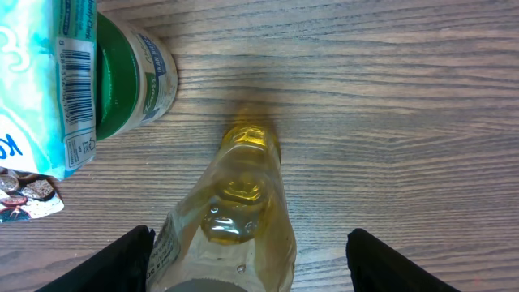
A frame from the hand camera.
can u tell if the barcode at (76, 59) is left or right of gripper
Left, I think.
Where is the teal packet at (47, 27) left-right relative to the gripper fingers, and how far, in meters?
Something like 0.063 meters to the left.
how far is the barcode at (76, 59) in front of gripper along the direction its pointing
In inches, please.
Estimated 0.9 inches.
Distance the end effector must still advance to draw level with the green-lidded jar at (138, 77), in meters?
The green-lidded jar at (138, 77): 0.057 meters.
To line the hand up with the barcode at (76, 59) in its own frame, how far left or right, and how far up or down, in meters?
To center the barcode at (76, 59) on the tool axis, the gripper moves 0.063 meters to the left and 0.060 meters up.
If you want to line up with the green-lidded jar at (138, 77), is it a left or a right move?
From what I can see, left.
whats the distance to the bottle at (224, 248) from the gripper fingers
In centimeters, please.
That's about 2.6 centimeters.
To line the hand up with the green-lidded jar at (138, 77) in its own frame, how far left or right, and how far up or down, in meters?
Move the gripper 0.058 meters to the left and 0.048 meters up.
